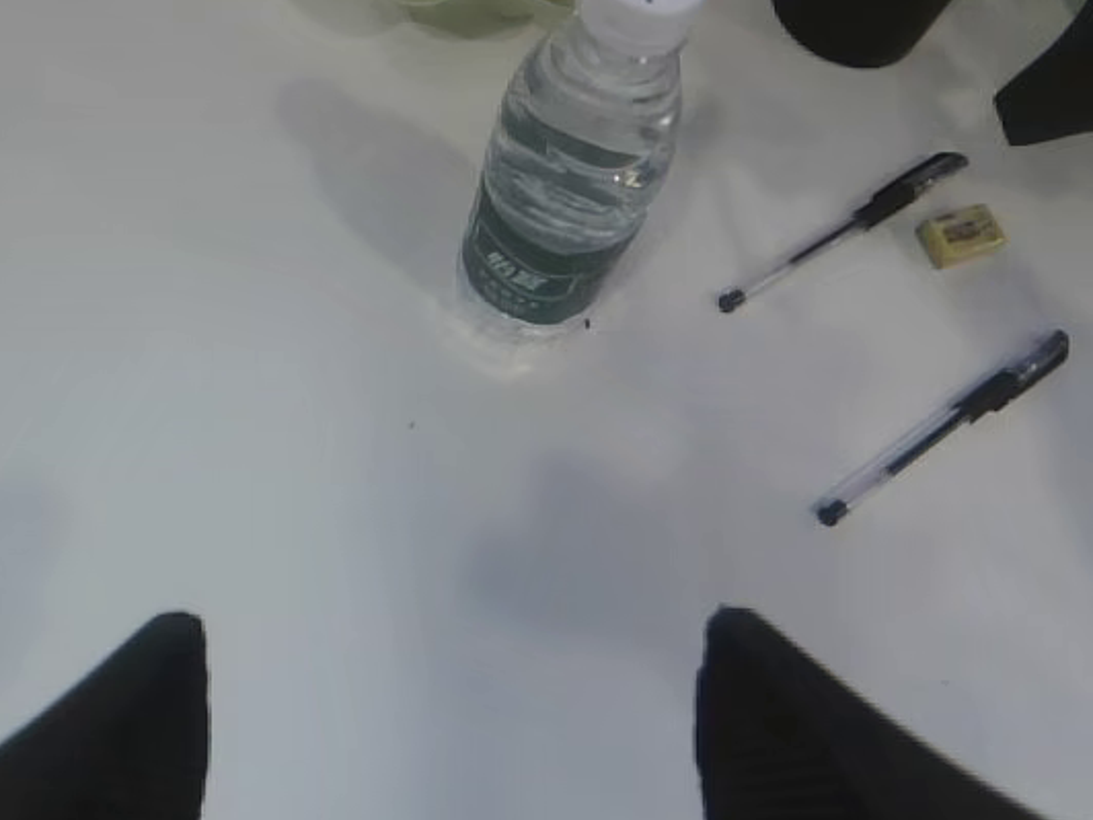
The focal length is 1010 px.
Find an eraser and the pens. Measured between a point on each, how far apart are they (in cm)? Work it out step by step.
Eraser: at (958, 235), depth ≈ 45.6 cm
Pens: at (845, 233), depth ≈ 45.8 cm
Gap in the image plane ≈ 5.0 cm
Depth gap = 45.8 - 45.6 = 0.2 cm
Straight-line distance = sqrt(gap in the image plane^2 + depth gap^2) = sqrt(5.0^2 + 0.2^2) = 5.0 cm
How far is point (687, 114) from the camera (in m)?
0.47
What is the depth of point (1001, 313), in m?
0.46
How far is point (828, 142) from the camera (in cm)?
47.7
